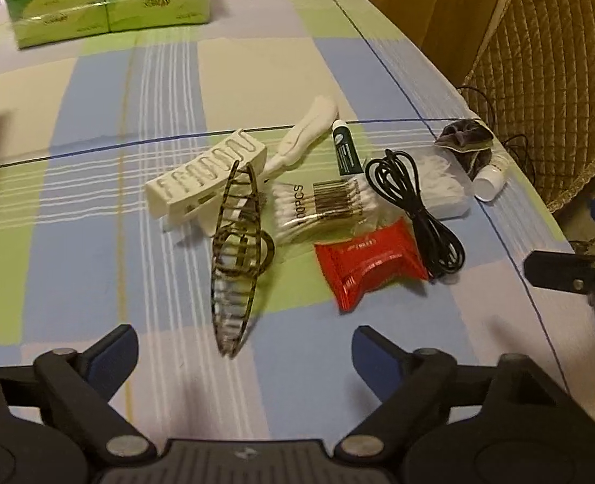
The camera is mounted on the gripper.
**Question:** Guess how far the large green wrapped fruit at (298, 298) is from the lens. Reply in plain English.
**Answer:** I can't spot any large green wrapped fruit.

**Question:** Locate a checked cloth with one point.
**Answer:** (82, 224)

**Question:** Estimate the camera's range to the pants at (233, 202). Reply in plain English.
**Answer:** No pants in view, so I can't say.

